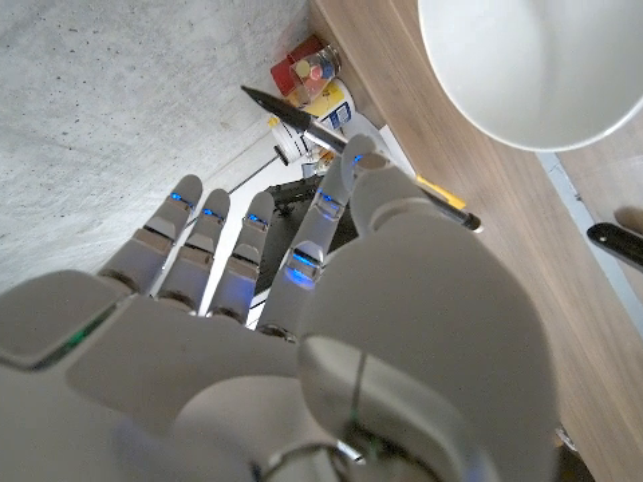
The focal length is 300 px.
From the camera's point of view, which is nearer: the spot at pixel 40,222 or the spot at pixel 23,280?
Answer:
the spot at pixel 40,222
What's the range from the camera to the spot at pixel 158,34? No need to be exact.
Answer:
approximately 18 in
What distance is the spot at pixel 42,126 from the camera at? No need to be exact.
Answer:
approximately 17 in
